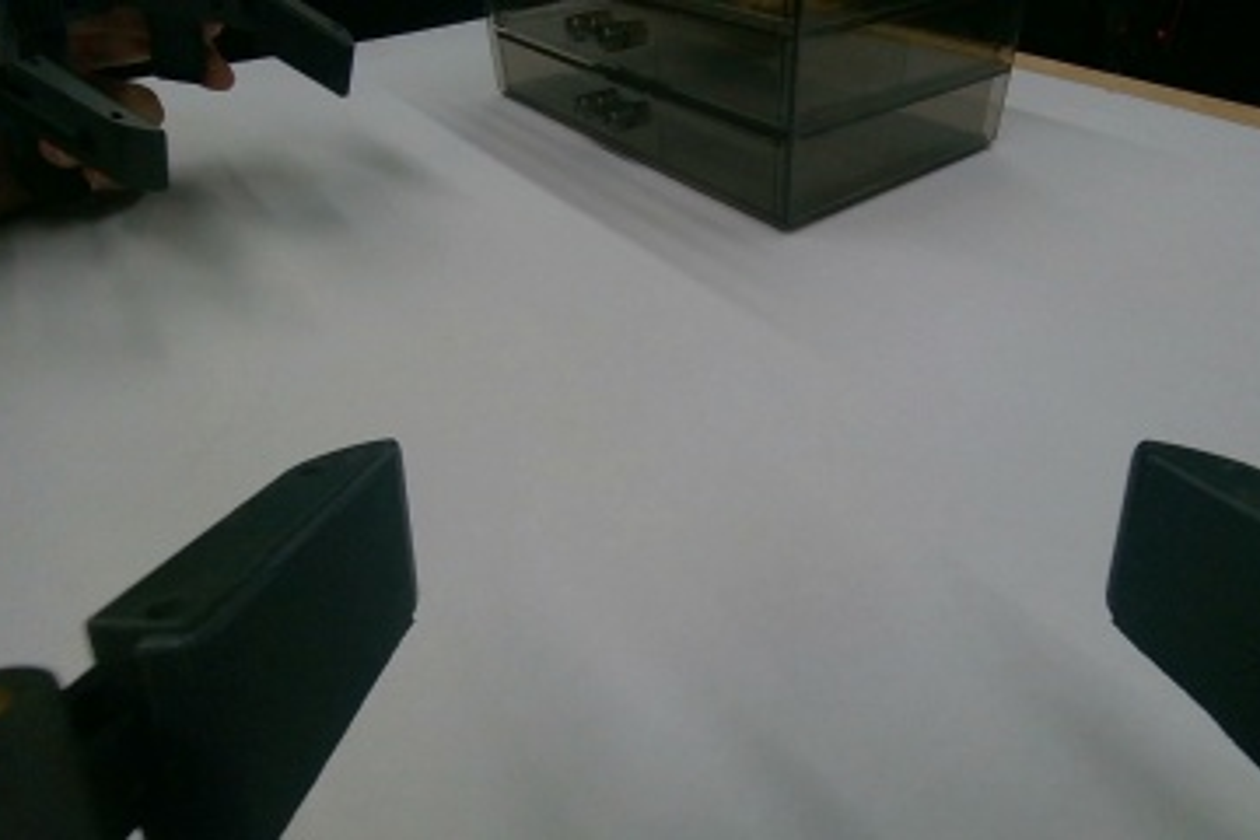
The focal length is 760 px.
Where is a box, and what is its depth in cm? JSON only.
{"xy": [792, 103], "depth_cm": 25.9}
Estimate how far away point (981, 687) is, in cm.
14.3
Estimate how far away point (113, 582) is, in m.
0.17
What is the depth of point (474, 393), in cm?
21.9
